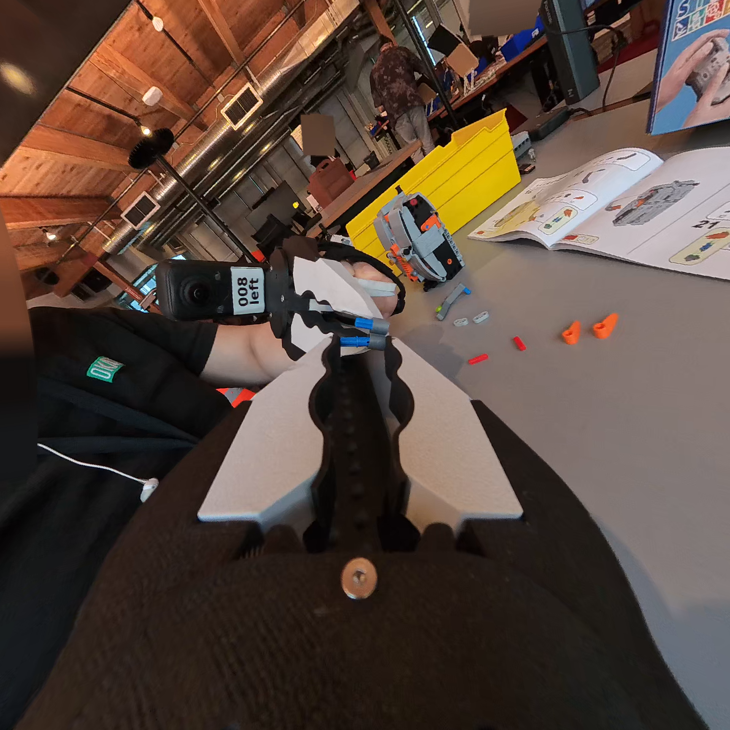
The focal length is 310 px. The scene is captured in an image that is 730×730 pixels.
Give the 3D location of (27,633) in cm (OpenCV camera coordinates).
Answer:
(-20.1, 16.0, 18.3)

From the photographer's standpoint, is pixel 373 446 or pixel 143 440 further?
pixel 143 440

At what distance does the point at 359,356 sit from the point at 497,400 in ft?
0.624

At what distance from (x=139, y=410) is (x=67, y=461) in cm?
7.8

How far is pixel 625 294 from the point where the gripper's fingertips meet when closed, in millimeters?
201

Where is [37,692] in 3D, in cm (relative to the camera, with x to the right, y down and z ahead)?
(-18.9, 18.8, 17.6)

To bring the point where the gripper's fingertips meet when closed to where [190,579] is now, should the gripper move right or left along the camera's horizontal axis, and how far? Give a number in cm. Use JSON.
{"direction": "left", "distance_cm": 2.9}

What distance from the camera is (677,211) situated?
0.233m

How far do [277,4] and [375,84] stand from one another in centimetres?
326.6

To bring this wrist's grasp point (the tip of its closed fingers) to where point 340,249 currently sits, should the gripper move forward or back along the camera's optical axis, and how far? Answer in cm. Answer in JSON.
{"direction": "forward", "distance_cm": 6.6}

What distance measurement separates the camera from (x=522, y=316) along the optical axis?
0.267 metres

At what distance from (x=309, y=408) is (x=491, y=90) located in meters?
3.701

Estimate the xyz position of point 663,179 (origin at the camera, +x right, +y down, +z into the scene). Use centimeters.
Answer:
(25.5, -15.9, 26.2)

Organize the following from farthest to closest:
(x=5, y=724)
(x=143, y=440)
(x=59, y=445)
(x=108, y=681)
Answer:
(x=143, y=440), (x=59, y=445), (x=5, y=724), (x=108, y=681)

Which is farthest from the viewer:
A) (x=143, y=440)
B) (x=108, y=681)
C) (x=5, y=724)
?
(x=143, y=440)

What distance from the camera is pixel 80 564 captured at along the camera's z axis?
211 mm

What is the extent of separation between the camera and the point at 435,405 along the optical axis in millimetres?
92

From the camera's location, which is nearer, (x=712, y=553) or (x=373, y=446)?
(x=712, y=553)

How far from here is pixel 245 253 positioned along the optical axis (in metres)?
2.987

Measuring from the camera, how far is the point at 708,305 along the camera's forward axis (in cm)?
17.6

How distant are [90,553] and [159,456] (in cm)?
8.8

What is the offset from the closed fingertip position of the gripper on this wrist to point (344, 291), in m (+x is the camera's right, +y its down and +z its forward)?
(-0.010, -0.027, 0.016)

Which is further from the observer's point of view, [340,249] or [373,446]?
[373,446]

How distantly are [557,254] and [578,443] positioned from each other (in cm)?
21.0

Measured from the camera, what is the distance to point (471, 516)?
0.207 ft

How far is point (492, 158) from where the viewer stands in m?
0.462

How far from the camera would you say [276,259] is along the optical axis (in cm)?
24.5
